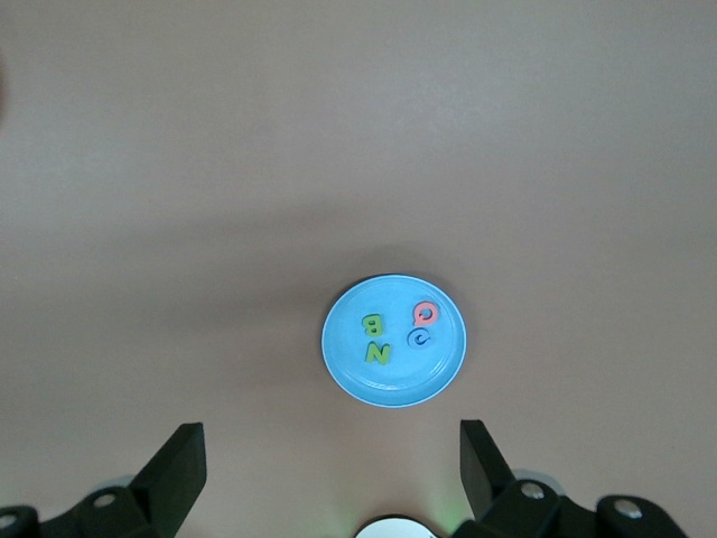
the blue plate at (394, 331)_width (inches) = 7.7
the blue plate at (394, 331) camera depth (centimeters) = 61.4
